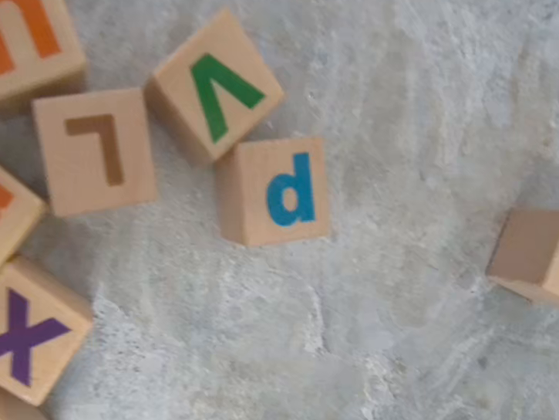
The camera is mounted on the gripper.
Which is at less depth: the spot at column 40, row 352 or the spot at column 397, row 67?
spot at column 40, row 352
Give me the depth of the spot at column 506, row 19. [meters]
0.227
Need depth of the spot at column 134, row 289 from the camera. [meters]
0.176
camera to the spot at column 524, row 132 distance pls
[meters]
0.232
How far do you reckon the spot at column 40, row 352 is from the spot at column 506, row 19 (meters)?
0.208
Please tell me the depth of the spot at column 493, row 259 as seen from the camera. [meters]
0.227
